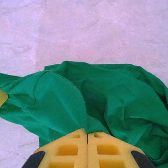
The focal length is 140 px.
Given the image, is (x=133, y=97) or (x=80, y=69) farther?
(x=80, y=69)

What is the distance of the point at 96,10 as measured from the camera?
44.0cm

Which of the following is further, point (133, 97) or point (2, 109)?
point (133, 97)

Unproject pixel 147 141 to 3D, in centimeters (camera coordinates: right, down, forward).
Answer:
(12.1, 11.1, 26.0)

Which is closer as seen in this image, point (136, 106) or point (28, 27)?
point (136, 106)

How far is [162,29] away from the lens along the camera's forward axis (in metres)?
0.353

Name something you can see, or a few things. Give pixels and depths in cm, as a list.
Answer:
- t-shirt [115, 98]: 28.3 cm

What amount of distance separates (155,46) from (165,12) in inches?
4.26

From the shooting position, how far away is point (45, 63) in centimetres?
43.2

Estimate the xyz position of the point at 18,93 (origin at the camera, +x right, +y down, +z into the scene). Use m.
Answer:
(-0.083, 0.012, 0.176)

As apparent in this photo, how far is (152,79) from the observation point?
29.5 centimetres

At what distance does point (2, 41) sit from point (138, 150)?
0.610 metres

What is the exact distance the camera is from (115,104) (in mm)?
277

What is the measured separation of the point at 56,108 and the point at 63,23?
402 millimetres

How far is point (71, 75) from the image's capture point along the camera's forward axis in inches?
13.36

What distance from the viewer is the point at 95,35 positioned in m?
0.409

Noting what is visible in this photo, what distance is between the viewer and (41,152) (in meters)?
0.063

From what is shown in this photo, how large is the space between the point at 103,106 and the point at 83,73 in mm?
95
